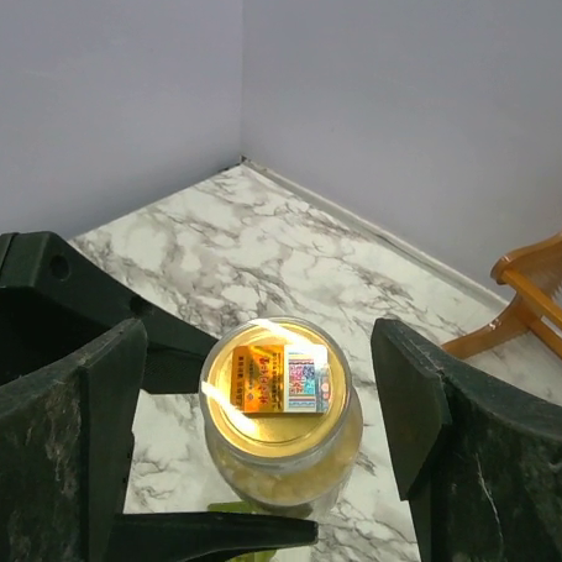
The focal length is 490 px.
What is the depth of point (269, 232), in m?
0.793
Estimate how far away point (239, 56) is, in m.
0.868
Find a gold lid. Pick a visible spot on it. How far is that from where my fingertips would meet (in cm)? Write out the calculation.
Where the fingertips would meet: at (259, 327), depth ≈ 14.9 cm
Gold lid: at (258, 435), depth ≈ 11.9 cm
Forward = object depth − fingertip depth = 11.9 − 14.9 = -3.0 cm
Right of the fingertips ≈ 0.1 cm
Down from the fingertips ≈ 2.3 cm
Straight-line distance = √(forward² + right² + down²) = √((-3.0)² + 0.1² + 2.3²) = 3.8 cm
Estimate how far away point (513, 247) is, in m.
0.681
